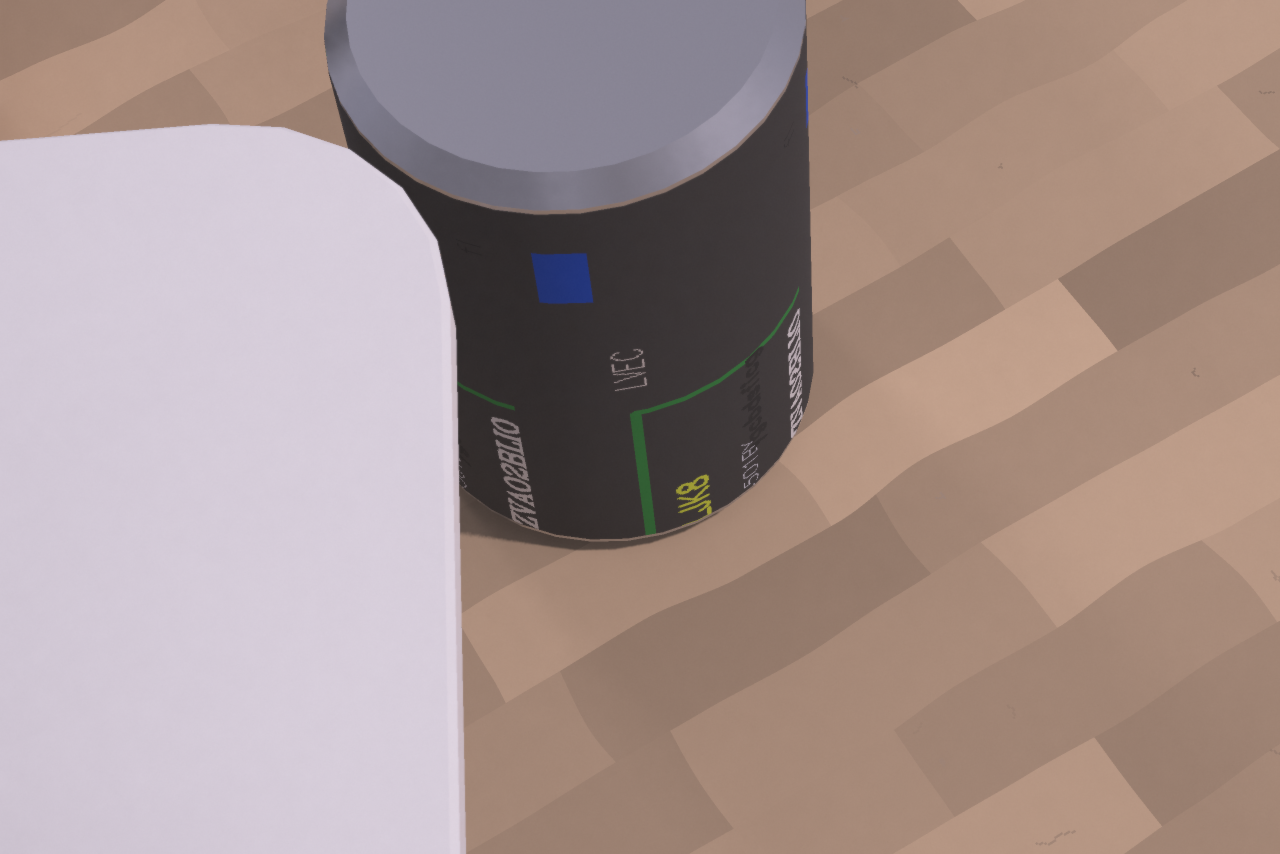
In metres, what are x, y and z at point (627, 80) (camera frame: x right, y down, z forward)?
(-0.002, -0.051, 0.410)

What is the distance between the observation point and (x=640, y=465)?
18.45 inches

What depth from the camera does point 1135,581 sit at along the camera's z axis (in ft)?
1.59

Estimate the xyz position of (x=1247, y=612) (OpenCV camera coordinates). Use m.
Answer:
(0.106, 0.032, 0.480)

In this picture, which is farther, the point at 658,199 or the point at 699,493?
the point at 699,493

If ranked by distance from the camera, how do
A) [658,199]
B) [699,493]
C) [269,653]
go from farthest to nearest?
[699,493] → [658,199] → [269,653]

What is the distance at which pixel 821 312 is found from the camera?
0.52 metres

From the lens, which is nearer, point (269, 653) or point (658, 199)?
point (269, 653)

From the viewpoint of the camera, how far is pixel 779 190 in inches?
16.95

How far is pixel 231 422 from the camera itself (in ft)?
1.09

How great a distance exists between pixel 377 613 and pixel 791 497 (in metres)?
0.19

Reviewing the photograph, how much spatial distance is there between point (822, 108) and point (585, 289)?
0.14 m

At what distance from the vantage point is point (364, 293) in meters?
0.34

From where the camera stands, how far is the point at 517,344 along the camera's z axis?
0.44 meters

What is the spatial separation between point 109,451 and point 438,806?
63 millimetres

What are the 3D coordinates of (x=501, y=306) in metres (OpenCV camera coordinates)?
(-0.022, -0.019, 0.429)

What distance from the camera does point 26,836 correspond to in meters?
0.31

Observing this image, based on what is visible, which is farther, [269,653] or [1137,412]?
[1137,412]

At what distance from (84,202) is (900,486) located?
7.56 inches

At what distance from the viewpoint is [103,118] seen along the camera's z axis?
552 millimetres

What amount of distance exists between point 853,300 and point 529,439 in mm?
84

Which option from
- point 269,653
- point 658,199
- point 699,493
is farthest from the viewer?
point 699,493

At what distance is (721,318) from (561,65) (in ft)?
0.17
